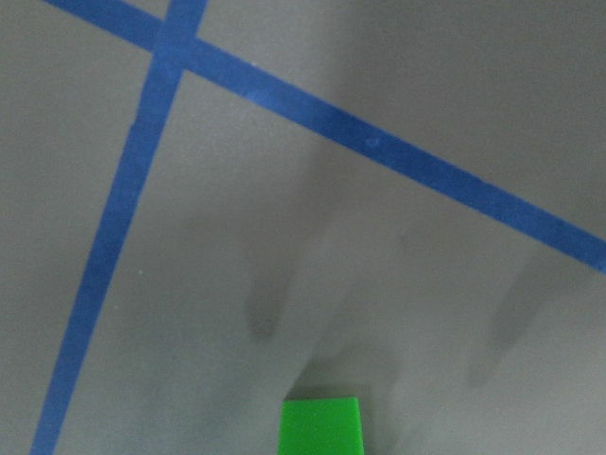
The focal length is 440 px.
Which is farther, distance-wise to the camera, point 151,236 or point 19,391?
point 19,391

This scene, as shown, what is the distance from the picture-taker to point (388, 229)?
15.4cm

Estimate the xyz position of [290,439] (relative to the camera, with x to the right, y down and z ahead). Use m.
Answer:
(-0.005, 0.079, 0.163)

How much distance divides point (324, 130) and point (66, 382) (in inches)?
5.92

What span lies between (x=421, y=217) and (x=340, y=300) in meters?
0.04

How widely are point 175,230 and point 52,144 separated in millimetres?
49

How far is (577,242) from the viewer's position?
0.15 m

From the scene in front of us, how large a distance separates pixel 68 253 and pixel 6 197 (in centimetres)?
2.8

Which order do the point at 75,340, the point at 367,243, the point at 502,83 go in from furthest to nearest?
the point at 75,340 → the point at 367,243 → the point at 502,83

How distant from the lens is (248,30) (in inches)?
5.21

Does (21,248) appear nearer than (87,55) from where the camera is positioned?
No

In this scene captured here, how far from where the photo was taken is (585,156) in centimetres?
14.3

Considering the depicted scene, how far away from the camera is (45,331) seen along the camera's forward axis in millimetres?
176

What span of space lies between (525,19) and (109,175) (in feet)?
0.46

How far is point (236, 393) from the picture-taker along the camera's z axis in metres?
0.18

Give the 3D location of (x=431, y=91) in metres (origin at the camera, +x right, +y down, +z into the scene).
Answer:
(0.040, -0.043, 0.137)

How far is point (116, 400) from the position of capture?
0.618 feet

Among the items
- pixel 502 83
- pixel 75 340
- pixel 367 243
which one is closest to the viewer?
pixel 502 83

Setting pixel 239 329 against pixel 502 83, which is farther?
pixel 239 329

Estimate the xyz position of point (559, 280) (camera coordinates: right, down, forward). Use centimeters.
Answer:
(9.3, 1.9, 15.9)

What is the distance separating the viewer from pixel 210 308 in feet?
0.56

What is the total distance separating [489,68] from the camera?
0.440 ft
